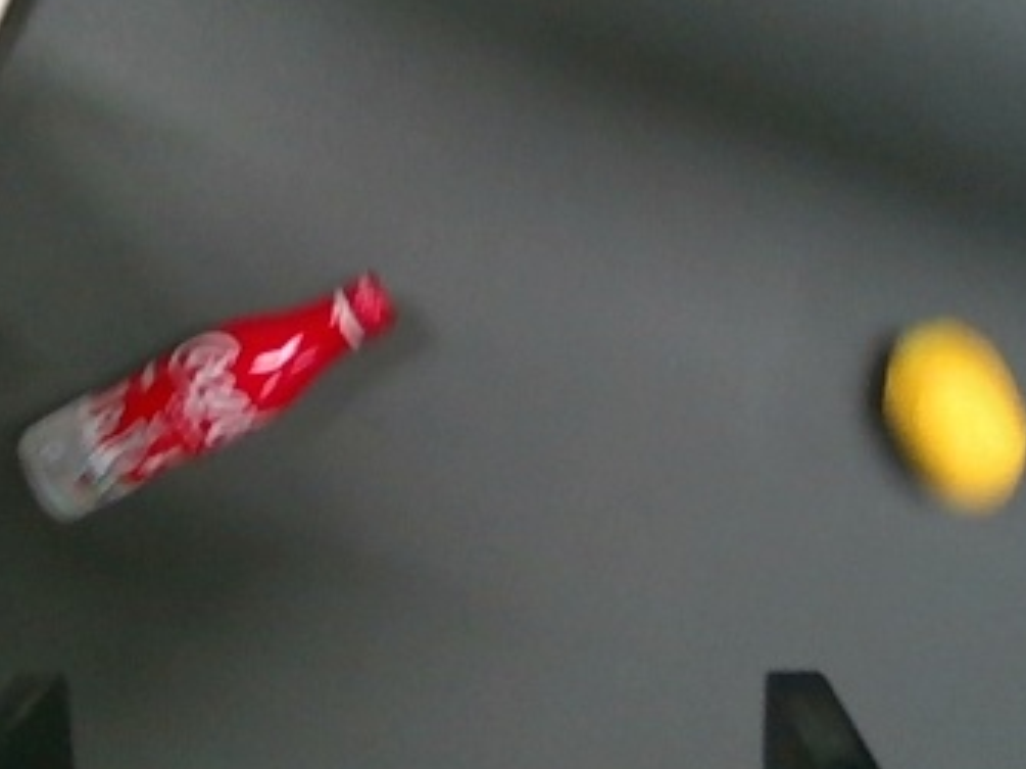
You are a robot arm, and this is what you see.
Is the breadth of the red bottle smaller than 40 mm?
No.
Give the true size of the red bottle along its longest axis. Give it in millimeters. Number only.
195
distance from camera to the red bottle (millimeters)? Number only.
564
